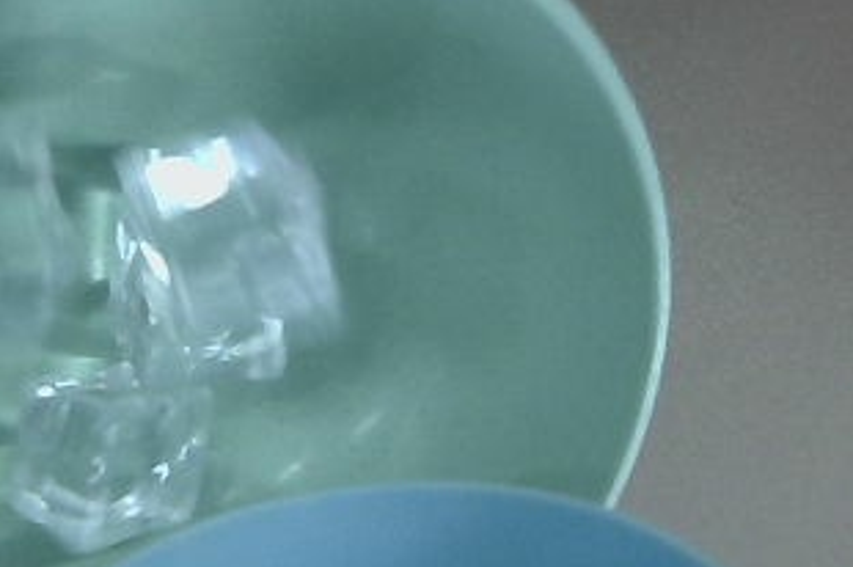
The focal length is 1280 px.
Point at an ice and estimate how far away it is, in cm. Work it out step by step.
Location: (105, 447)
Endpoints: (16, 449), (202, 469)
Size in the image = sqrt((202 - 16)^2 + (469 - 449)^2) = 187 px
Real size ≈ 3.3 cm
Depth = focal length * real size / size in the image = 1280 * 3.3 / 187 = 22.6 cm
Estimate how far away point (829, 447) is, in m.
0.291
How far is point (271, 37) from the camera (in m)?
0.191
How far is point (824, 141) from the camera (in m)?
0.255
